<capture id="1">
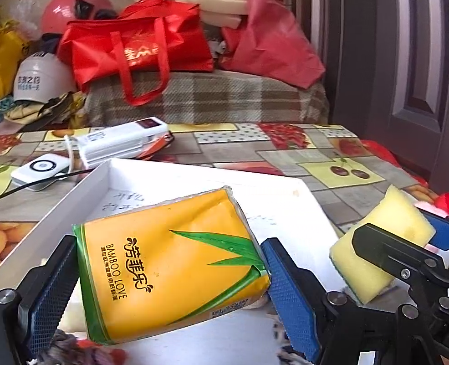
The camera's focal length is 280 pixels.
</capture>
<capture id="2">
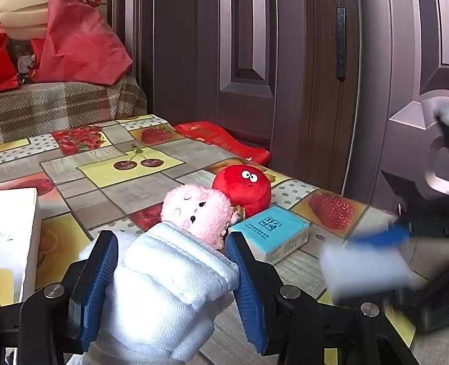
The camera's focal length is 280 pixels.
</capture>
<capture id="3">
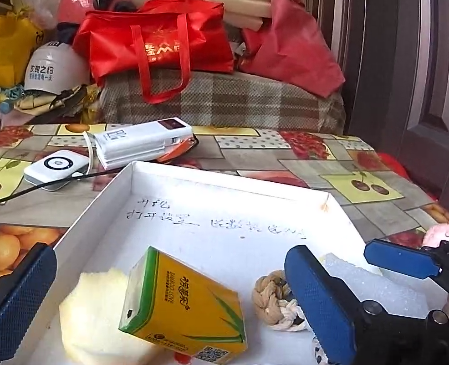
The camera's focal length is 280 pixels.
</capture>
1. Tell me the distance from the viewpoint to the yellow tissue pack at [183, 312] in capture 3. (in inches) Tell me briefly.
5.3 inches from the camera.
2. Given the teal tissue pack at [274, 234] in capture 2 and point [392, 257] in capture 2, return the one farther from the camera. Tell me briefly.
the teal tissue pack at [274, 234] in capture 2
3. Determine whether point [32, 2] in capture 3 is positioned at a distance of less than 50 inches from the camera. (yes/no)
Yes
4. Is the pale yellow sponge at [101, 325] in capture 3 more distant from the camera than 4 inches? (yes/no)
Yes
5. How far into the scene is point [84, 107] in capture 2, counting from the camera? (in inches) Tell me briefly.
Point [84, 107] in capture 2 sits about 27.0 inches away.
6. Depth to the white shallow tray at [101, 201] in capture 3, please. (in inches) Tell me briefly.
I'd say 9.4 inches.
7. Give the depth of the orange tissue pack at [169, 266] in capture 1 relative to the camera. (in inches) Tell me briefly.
I'd say 3.9 inches.
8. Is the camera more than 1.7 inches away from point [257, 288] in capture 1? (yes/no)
Yes
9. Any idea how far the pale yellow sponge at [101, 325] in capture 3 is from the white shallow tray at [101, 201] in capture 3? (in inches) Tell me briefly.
Somewhere around 5.3 inches.
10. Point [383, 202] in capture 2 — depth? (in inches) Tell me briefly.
About 23.9 inches from the camera.
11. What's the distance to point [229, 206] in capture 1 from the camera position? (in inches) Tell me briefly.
Its depth is about 4.7 inches.
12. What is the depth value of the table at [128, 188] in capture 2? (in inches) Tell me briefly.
The table at [128, 188] in capture 2 sits about 15.1 inches away.
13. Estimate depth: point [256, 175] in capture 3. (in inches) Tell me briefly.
17.7 inches or so.
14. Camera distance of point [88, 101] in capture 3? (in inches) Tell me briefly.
About 26.9 inches.
